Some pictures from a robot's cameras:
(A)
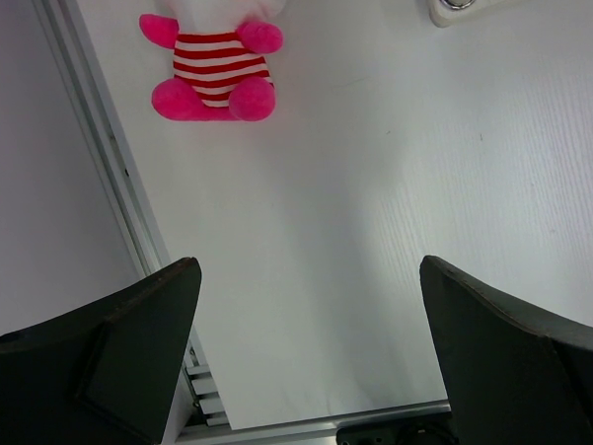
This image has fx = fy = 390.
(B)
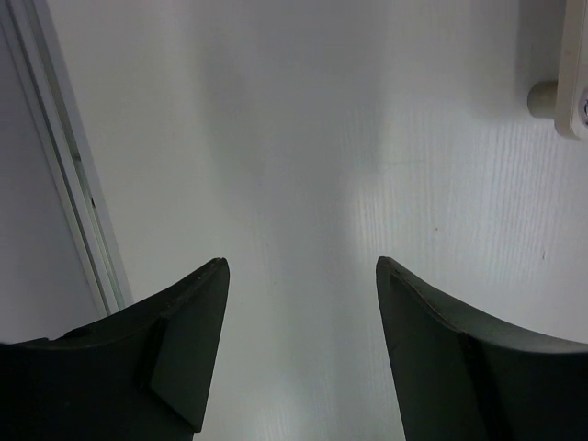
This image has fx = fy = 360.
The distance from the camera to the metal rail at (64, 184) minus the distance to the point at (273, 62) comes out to 0.075 m.
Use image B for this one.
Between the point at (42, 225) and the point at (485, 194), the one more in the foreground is the point at (485, 194).
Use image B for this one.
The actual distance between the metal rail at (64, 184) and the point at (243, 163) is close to 0.179 m.
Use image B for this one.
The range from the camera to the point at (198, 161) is 0.278 m.
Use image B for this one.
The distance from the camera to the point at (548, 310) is 0.290 m.
